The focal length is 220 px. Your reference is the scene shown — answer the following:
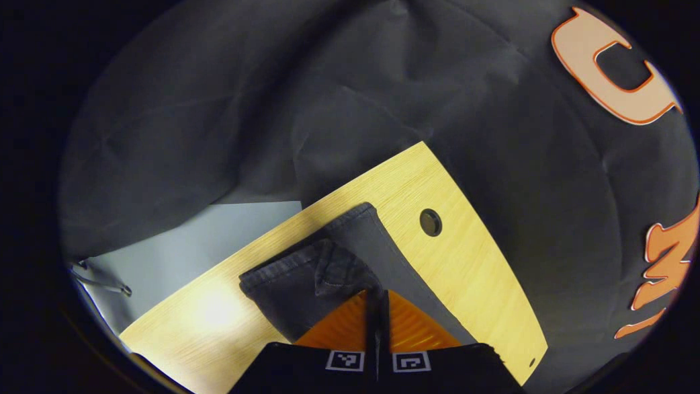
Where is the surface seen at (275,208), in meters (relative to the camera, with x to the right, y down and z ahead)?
(-0.393, 0.067, 1.087)

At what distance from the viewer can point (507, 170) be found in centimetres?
34.4

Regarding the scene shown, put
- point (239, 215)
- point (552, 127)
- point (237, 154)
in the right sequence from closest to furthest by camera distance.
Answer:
point (552, 127) → point (237, 154) → point (239, 215)

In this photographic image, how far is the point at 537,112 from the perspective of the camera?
0.782 feet

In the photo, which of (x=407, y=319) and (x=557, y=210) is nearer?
(x=407, y=319)

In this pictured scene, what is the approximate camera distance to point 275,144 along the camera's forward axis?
0.664 metres

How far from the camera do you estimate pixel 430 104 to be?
39.3 centimetres

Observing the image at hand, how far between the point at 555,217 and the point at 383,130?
0.470 meters

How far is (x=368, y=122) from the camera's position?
20.67 inches

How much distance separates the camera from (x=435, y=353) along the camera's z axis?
0.058 metres

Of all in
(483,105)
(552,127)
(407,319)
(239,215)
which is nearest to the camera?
(407,319)

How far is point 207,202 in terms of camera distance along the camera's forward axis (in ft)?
2.646

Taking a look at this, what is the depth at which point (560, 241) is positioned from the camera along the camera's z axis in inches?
11.52

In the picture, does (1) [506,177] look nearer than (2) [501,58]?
No

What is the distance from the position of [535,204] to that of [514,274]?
28.3 centimetres

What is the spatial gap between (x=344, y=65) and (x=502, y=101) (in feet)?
1.133

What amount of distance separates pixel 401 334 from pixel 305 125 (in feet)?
2.020

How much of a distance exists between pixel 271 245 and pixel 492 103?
45.3 cm

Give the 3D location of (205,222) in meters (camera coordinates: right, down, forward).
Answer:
(-0.743, 0.133, 0.915)

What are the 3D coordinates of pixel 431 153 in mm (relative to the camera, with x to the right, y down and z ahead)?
(185, -115, 459)

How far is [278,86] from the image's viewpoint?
0.429m

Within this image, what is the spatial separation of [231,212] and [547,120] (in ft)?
4.043

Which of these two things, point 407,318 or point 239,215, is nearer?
point 407,318
